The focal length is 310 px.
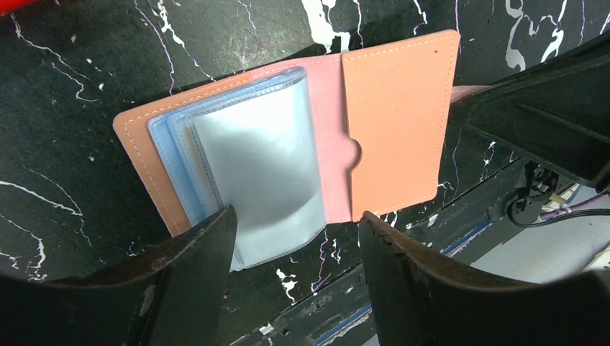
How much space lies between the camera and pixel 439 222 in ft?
0.92

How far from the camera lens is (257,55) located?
0.443ft

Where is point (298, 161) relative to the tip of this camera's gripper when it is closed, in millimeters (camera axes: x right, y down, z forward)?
(2, -25, 0)

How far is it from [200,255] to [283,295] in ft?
0.46

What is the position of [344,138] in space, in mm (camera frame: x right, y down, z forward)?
(23, -19, 162)

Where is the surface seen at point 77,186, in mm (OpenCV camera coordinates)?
(-91, 4, 125)

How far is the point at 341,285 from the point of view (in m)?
0.25

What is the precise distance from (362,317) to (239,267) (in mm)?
173

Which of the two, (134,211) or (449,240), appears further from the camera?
(449,240)

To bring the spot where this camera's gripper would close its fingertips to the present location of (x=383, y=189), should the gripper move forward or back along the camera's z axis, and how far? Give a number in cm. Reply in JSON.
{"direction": "forward", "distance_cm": 3.5}

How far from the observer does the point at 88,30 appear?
10.4cm

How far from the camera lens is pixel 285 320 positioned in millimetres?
238

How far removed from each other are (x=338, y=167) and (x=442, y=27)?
0.10 meters

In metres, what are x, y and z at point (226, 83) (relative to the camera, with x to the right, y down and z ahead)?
(-0.030, -0.039, 0.130)

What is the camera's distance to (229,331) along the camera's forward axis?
0.21 metres

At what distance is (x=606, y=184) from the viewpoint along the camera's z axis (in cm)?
14.7

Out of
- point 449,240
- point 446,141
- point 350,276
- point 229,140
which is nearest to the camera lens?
point 229,140

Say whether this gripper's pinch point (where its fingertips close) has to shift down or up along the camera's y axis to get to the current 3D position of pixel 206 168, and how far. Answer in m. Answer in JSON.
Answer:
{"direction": "up", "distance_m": 0.021}

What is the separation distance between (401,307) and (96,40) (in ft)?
0.43

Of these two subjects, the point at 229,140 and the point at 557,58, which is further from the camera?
the point at 557,58

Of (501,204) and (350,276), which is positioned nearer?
(350,276)

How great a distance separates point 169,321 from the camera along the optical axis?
0.08 m

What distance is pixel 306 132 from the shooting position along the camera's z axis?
146 mm

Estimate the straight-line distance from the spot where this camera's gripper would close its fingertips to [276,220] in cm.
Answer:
1.6

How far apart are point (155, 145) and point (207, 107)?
0.083 ft

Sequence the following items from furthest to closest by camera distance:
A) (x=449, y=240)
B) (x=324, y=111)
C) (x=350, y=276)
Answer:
(x=449, y=240)
(x=350, y=276)
(x=324, y=111)

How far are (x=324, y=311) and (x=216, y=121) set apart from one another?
0.20 m
